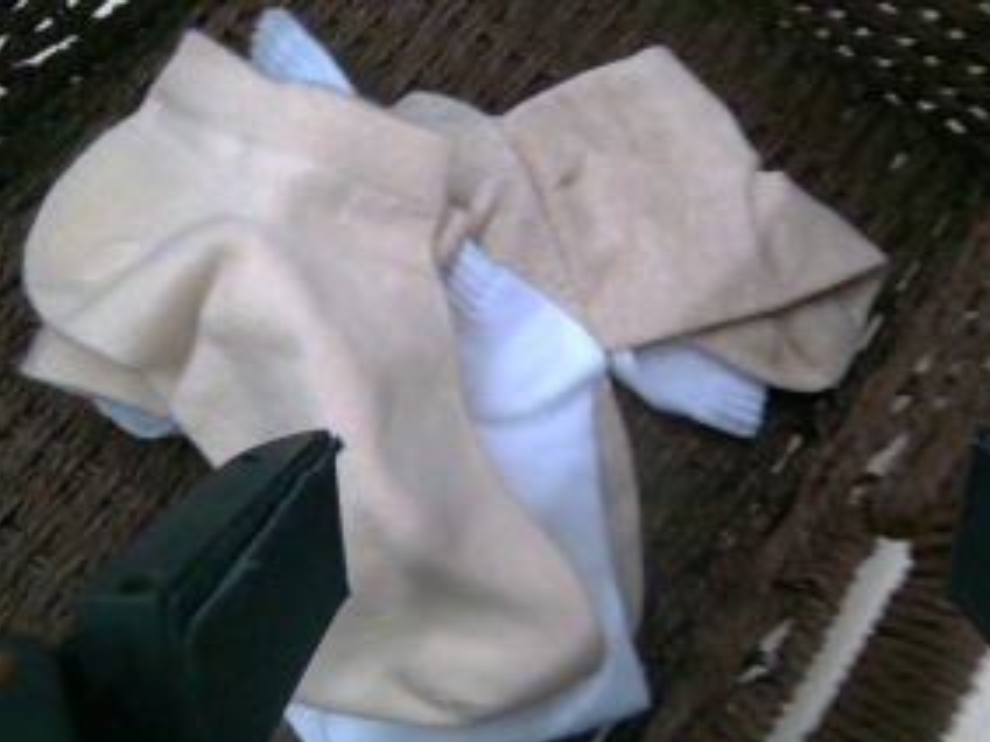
Sweeping a sheet leftward across the whole view, which ends up covered last: the beige sock at x=246, y=229 or the white sock at x=683, y=379? Answer: the beige sock
Tap the white sock at x=683, y=379 on its left side, camera view. Does the white sock at x=683, y=379 end up closer or farther, relative to the beige sock at x=246, y=229? Answer: farther
